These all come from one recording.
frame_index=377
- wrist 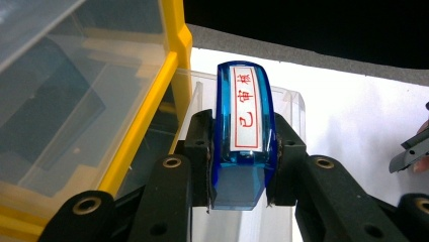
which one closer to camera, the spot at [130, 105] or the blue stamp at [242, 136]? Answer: The blue stamp at [242, 136].
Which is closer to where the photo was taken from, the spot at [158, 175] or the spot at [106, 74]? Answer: The spot at [158, 175].
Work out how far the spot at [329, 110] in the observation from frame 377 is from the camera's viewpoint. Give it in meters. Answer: 0.283 m.
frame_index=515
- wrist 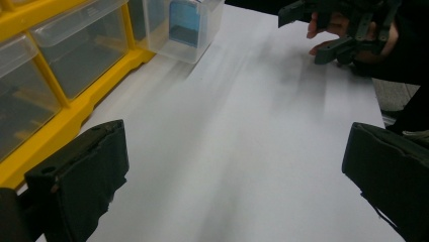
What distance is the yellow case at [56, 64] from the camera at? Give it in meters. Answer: 0.197 m.
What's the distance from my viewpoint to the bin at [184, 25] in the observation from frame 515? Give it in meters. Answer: 0.257 m.
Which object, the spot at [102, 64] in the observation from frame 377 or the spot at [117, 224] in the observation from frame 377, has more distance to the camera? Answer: The spot at [102, 64] in the observation from frame 377.
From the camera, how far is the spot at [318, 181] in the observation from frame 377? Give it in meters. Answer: 0.063 m.
